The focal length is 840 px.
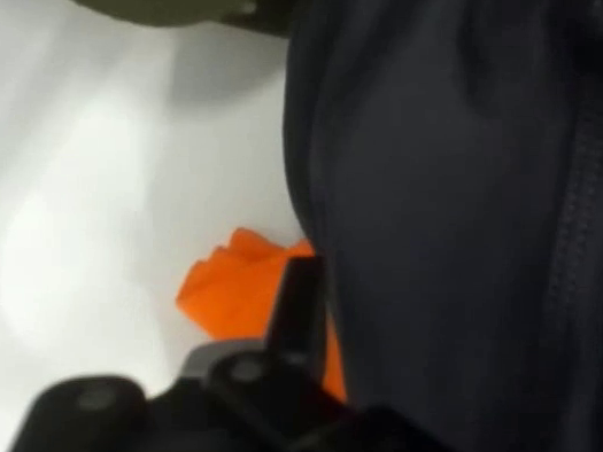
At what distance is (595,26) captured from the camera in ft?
0.427

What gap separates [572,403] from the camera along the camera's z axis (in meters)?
0.138

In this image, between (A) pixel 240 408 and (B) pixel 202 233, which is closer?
(A) pixel 240 408

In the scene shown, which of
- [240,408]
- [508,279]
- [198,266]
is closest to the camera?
[240,408]

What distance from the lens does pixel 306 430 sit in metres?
0.099

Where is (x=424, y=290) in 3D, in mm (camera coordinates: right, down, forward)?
(22, 12, 151)

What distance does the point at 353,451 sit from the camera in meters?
0.093

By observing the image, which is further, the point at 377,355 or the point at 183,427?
the point at 377,355

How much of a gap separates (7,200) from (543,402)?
5.92 inches

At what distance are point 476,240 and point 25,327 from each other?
0.136 m

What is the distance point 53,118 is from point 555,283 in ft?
0.460

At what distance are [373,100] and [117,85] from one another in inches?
3.64

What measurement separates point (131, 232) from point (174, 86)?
39 mm

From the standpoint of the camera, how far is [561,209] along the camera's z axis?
0.451 feet

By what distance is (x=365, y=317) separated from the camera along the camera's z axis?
15.7cm

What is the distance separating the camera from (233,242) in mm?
215

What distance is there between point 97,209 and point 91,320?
29 millimetres

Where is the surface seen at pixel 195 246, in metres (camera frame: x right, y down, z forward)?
(-0.026, 0.005, 0.220)

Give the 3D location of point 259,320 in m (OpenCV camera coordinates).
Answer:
(-0.010, 0.022, 0.205)

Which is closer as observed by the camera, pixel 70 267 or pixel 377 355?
pixel 377 355

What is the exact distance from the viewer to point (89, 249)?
226 mm

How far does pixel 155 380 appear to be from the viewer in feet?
0.747

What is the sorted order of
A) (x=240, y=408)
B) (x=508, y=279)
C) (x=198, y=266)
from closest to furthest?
(x=240, y=408)
(x=508, y=279)
(x=198, y=266)
